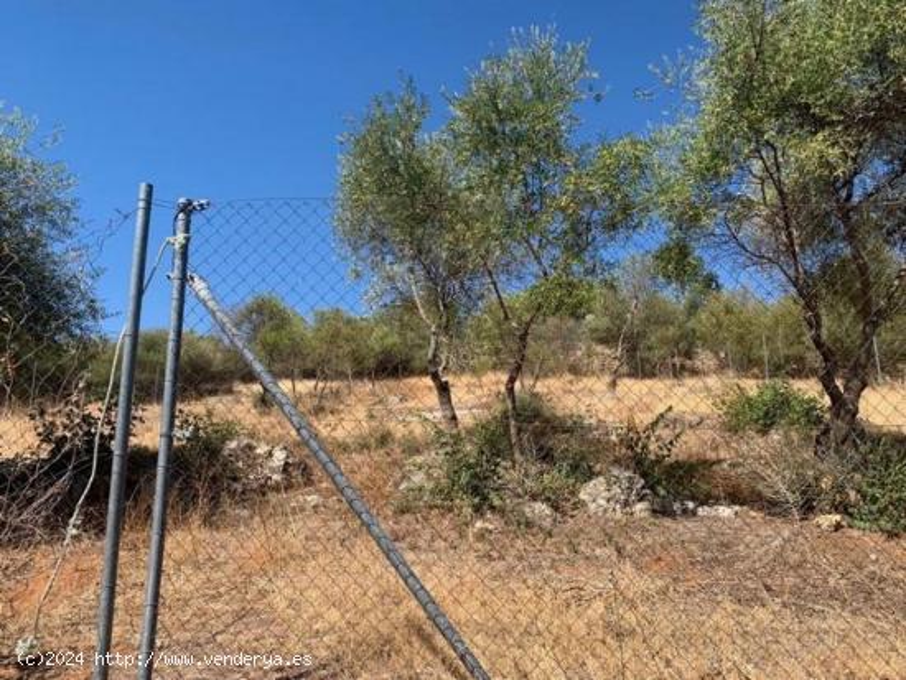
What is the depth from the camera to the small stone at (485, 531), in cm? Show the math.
Edge pixels: (469, 535), (498, 525)
True span across the view ≈ 32.3 cm
Apparent span = √((498 - 469)² + (535 - 525)²) = 31 px
Focal length ≈ 790 px
Distance from the camera = focal length × true span / apparent span = 790 × 32.3 / 31 = 823.1 cm
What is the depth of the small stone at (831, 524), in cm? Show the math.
Edge pixels: (813, 522), (845, 522)
True span across the view ≈ 34.9 cm
Apparent span = 845 - 813 = 32 px
Distance from the camera = focal length × true span / apparent span = 790 × 34.9 / 32 = 861.6 cm
